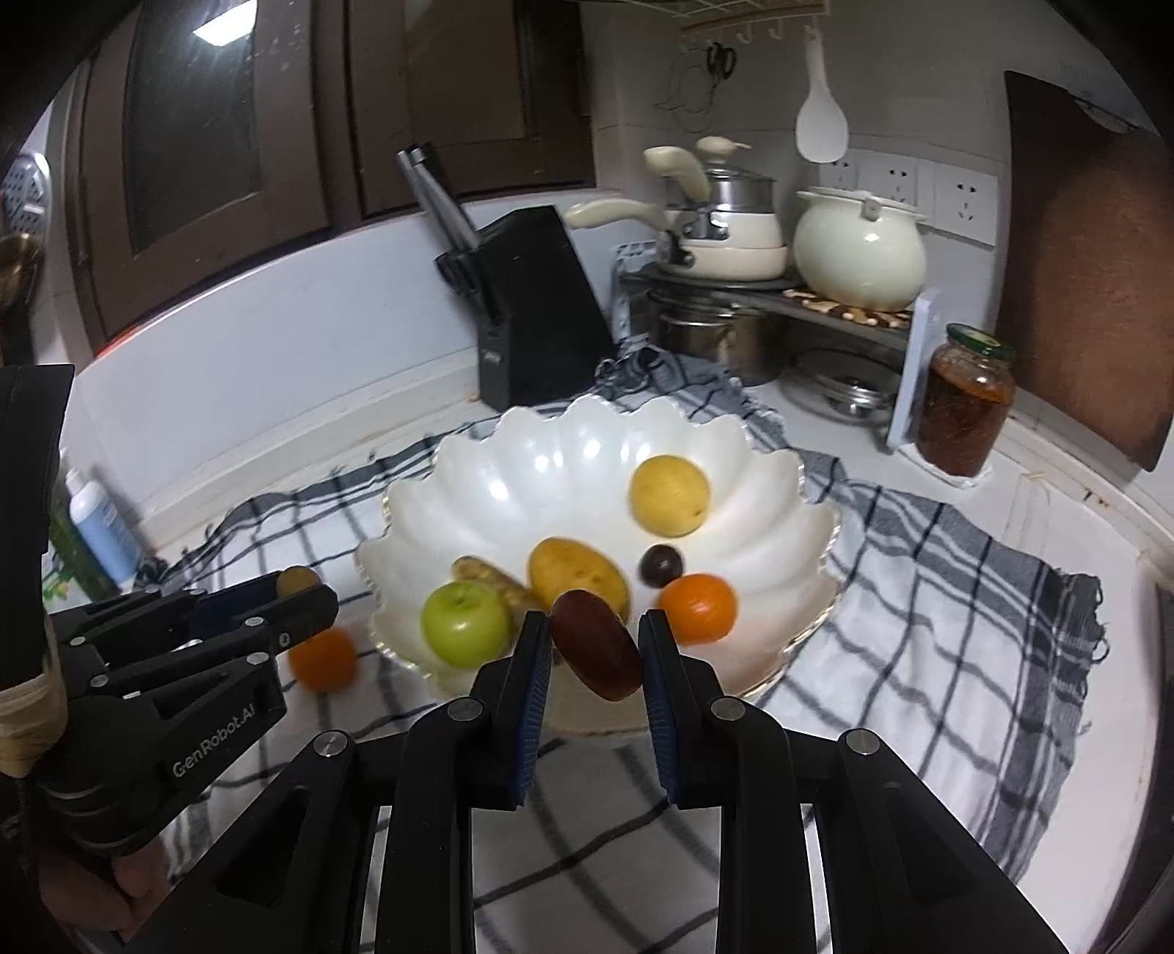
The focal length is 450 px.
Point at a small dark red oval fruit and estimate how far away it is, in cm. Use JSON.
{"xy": [588, 634], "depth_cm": 11.1}
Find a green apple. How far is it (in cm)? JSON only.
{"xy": [467, 621], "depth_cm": 22.0}
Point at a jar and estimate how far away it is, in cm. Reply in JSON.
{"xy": [968, 382], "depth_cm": 31.1}
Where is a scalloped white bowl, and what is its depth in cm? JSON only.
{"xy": [540, 478], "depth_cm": 36.8}
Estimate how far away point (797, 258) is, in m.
0.430
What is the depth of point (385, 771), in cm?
6.1
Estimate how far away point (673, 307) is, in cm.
51.9
